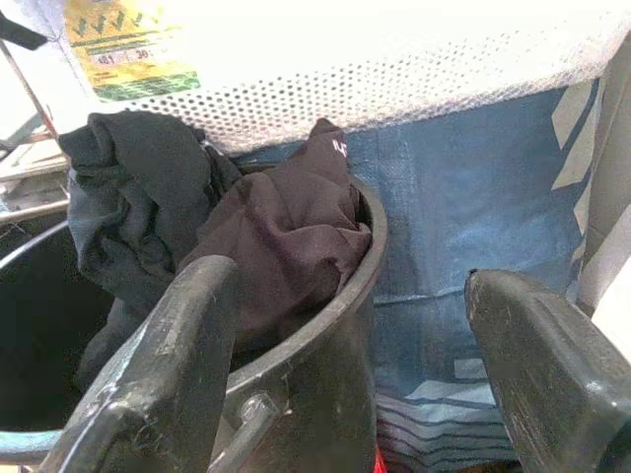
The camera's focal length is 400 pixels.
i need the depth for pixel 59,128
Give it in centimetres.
36.2 cm.
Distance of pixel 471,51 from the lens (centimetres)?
36.6 cm.
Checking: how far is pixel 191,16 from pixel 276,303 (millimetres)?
228 mm.
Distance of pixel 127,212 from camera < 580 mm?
Yes.
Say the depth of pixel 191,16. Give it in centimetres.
30.1 cm.
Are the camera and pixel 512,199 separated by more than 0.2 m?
Yes.
